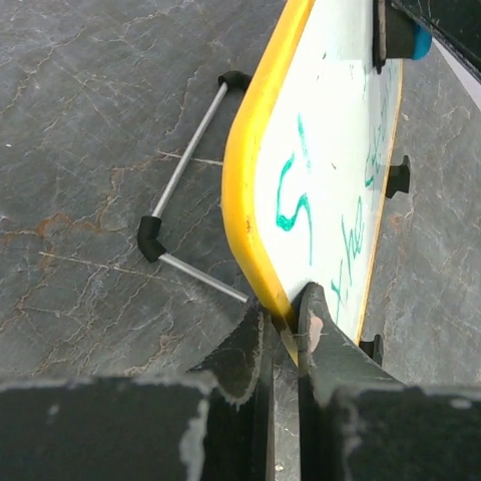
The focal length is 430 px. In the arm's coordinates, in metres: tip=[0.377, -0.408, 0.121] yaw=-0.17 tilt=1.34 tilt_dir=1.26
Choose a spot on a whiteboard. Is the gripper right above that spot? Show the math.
Whiteboard: at (309, 152)
Spot straight below the gripper: (184, 346)
Gap right in the picture ~ -0.015 m, ignoring height (the point only appears right of the landing spot because of the viewpoint)
Gap up in the picture ~ 0.031 m
Picture right, in the arm's axes = (cos(yaw), sin(yaw)) = (cos(-0.17), sin(-0.17)) = (0.986, -0.169)
Picture up, in the arm's axes = (-sin(yaw), cos(yaw)) = (0.169, 0.986)
Move = gap right * picture right + gap up * picture up = -0.015 * (0.986, -0.169) + 0.031 * (0.169, 0.986) = (-0.010, 0.033) m
New position = tip + move = (0.377, -0.408) + (-0.010, 0.033) = (0.367, -0.375) m
Length of the move = sqrt((-0.010)**2 + 0.033**2) = 0.034 m
Lined up (within 0.02 m)? 0.034 >= 0.02, so no
